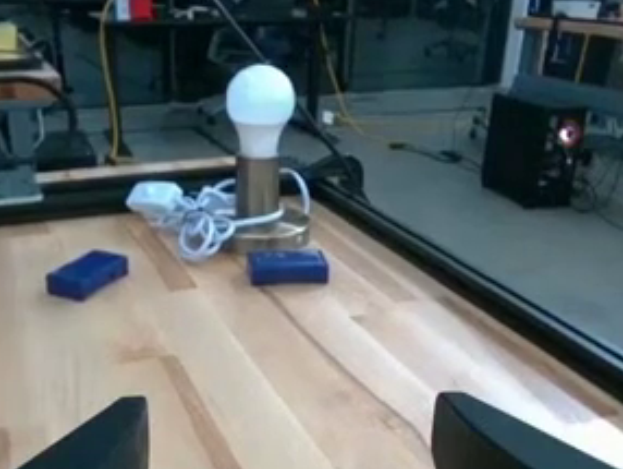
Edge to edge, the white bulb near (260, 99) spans 5.6 cm.
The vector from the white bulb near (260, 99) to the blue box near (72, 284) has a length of 22.1 cm.
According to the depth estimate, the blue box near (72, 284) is 53.5 cm from the camera.
